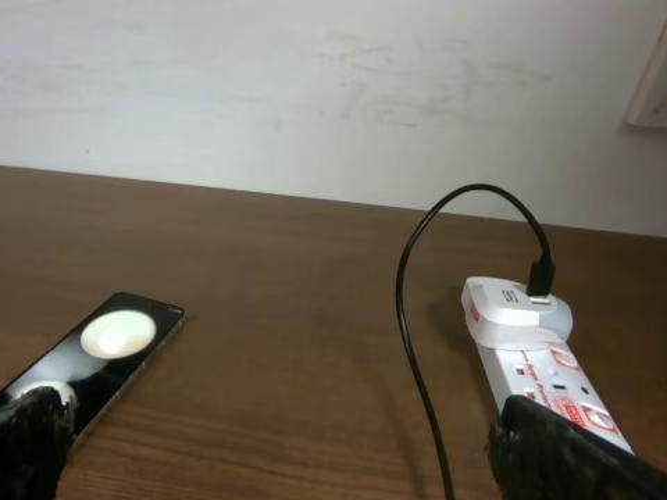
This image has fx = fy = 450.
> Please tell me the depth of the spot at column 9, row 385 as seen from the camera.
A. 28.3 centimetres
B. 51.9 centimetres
A. 28.3 centimetres
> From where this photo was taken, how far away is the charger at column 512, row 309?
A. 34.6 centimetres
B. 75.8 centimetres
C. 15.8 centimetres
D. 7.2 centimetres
A. 34.6 centimetres
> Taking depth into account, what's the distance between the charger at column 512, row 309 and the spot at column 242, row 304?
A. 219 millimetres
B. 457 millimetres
A. 219 millimetres
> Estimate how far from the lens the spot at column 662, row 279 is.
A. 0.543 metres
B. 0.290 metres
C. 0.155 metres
A. 0.543 metres
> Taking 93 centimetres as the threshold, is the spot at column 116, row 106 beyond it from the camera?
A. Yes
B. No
B. No
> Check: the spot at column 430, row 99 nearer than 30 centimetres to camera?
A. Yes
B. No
B. No
